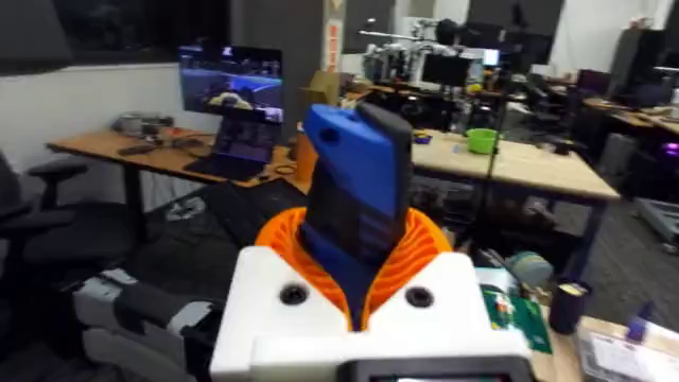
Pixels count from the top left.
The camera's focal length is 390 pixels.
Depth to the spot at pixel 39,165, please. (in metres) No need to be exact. 1.94
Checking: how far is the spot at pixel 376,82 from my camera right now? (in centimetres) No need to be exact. 489
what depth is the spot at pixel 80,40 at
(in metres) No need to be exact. 2.11
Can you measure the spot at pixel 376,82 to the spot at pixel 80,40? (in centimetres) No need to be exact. 337
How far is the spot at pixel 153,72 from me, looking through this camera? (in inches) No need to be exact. 101
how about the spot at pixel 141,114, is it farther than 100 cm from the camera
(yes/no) Yes.
